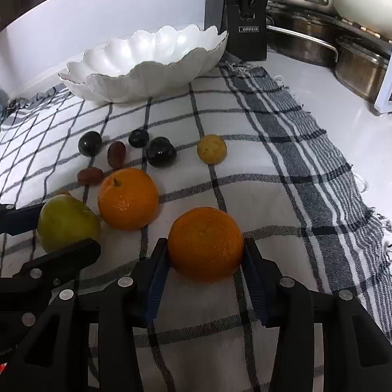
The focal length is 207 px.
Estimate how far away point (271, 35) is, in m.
0.357
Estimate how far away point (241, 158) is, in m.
0.186
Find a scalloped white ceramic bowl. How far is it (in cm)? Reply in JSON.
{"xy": [142, 88], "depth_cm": 22.1}
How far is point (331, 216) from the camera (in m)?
0.143
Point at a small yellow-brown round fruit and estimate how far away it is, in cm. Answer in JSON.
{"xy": [212, 149], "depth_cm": 17.2}
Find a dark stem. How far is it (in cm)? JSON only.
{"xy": [117, 182], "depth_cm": 12.9}
